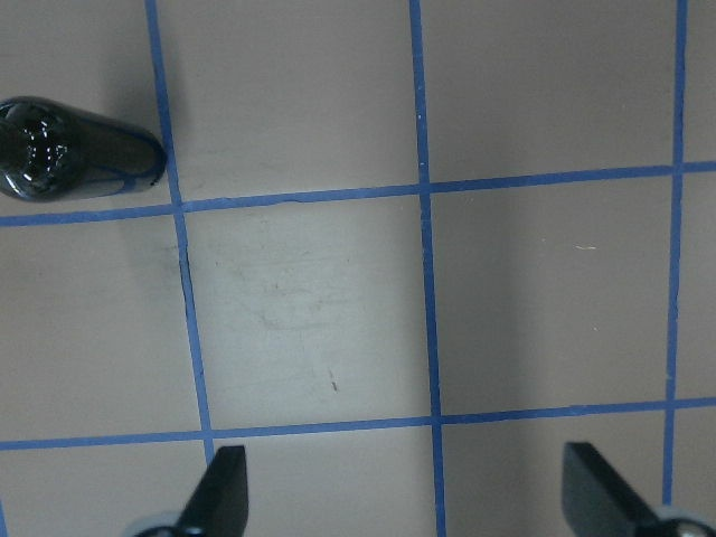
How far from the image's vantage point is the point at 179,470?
55.1cm

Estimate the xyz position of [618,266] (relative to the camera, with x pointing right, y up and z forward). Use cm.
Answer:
(25.0, 0.1, 50.7)

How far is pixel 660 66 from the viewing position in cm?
47.5

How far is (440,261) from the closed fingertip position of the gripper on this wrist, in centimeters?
36.0

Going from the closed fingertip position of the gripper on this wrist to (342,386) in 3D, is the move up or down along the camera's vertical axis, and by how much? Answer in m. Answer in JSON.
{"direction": "down", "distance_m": 0.064}

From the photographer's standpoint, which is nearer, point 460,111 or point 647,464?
point 460,111

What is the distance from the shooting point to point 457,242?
505 mm

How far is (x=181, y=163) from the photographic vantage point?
0.498 meters

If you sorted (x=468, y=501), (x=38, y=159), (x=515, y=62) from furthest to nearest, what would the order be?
(x=468, y=501), (x=515, y=62), (x=38, y=159)

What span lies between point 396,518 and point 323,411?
14.5cm

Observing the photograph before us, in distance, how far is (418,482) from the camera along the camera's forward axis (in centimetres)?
54.9

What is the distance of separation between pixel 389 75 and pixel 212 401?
37.0cm

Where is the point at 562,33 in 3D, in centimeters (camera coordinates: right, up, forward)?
(18.2, 21.4, 47.2)

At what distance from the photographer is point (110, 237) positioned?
51.0 cm

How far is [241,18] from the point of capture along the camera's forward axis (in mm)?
474

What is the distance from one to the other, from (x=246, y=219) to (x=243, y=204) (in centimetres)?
1.5

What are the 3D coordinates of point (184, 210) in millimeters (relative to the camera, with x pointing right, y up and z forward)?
(-175, 55, 505)

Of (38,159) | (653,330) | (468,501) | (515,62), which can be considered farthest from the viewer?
(468,501)

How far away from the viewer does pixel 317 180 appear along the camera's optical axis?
49.8 cm

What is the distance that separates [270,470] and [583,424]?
0.331 metres

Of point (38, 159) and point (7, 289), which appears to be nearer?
point (38, 159)

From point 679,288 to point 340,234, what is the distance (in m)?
0.338

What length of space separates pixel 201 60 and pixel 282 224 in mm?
168

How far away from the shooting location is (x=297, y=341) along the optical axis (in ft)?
1.723

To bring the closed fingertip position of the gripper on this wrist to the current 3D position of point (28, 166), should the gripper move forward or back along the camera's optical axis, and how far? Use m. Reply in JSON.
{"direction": "forward", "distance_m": 0.171}

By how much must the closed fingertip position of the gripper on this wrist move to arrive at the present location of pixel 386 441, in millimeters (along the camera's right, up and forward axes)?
(13, -123, 381)

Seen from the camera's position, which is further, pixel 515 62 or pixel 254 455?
pixel 254 455
